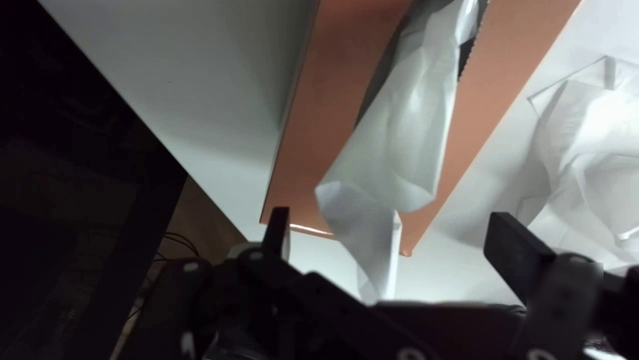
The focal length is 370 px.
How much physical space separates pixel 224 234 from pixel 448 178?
133.8cm

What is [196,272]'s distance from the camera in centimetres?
10.4

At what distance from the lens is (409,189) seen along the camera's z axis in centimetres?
12.5

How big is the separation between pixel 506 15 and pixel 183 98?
26.6cm

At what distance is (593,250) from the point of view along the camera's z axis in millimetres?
374

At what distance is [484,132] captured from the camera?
20.6 cm

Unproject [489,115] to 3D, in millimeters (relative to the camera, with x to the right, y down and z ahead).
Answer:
(92, -36, 199)

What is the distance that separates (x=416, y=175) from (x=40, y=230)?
1.449 feet

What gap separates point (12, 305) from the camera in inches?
14.68

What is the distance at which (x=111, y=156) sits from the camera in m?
0.448

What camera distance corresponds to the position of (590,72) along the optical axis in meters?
0.305

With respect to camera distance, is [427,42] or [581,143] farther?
[581,143]

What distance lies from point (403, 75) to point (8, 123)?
450 mm

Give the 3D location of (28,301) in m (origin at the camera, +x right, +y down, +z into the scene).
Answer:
(-0.304, 0.125, 0.381)

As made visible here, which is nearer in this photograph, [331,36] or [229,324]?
[229,324]

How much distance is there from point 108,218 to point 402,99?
1.369 feet

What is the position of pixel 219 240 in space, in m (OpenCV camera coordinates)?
(-0.413, 0.238, 1.489)

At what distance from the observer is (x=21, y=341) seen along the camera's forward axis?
1.217 feet

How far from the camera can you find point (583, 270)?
0.361ft

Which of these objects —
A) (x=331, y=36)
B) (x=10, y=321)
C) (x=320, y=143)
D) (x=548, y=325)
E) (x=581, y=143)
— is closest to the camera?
(x=548, y=325)

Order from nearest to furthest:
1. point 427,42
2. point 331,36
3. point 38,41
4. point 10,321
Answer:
point 427,42 → point 331,36 → point 10,321 → point 38,41

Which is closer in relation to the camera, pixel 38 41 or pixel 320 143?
pixel 320 143

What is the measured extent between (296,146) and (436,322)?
0.144m
